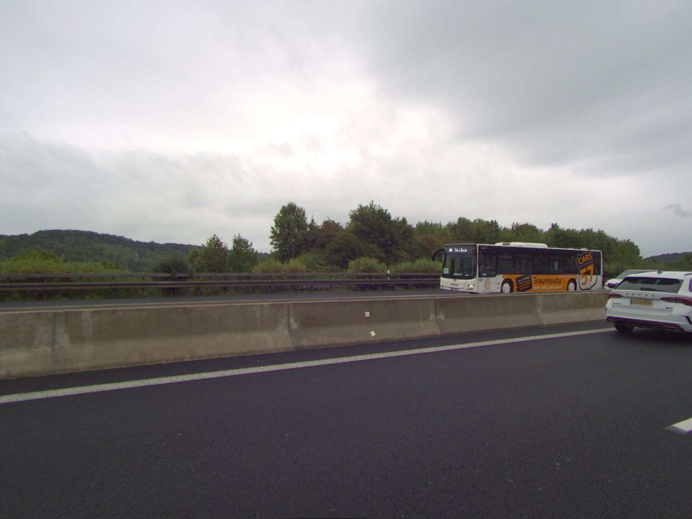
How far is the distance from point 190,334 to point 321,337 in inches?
91.0

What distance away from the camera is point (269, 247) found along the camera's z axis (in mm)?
72855

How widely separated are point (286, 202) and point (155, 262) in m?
40.8

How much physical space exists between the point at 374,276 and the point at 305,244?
1334 inches

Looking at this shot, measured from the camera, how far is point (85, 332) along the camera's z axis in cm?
581

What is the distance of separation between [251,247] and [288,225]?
1053 cm

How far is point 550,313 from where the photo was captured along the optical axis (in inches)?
453

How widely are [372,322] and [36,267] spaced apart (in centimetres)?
1747

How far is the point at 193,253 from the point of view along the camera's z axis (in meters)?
54.2

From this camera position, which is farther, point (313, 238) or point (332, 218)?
point (332, 218)

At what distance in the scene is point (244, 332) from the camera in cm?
706

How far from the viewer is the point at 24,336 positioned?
5432 millimetres

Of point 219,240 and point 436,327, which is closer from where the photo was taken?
point 436,327

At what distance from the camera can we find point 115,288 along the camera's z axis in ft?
66.8

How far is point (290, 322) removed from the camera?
751 cm

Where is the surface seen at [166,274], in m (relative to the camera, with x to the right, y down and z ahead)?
(-9.03, 0.72, 21.10)

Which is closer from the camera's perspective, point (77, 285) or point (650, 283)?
point (650, 283)

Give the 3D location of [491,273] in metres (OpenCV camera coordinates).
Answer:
(7.73, 0.70, 23.10)

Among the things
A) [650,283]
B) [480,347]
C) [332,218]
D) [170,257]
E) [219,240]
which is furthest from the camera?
[332,218]

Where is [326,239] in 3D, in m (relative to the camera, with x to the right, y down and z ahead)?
(-2.62, -2.61, 57.45)

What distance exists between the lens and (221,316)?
6.90 metres

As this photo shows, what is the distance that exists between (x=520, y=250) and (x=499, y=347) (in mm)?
18501

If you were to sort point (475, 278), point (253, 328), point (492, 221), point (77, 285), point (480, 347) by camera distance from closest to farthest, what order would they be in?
1. point (253, 328)
2. point (480, 347)
3. point (77, 285)
4. point (475, 278)
5. point (492, 221)
